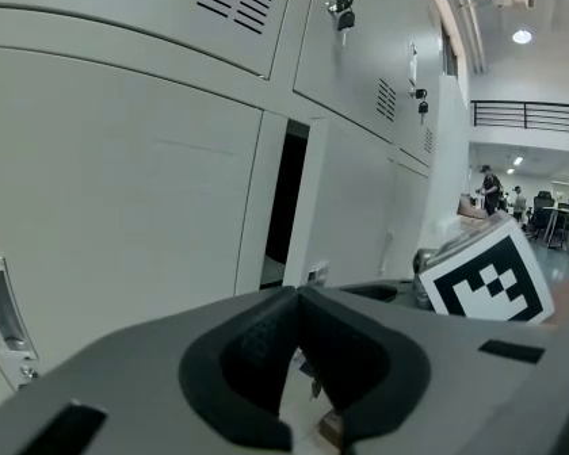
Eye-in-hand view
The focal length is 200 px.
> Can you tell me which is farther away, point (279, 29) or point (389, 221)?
point (389, 221)
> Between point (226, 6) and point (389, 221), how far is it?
~44.1 centimeters
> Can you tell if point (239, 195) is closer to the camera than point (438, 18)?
yes
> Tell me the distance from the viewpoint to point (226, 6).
~10.8 centimeters
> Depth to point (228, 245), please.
~19.4 centimeters
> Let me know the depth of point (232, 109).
~15.1 centimeters
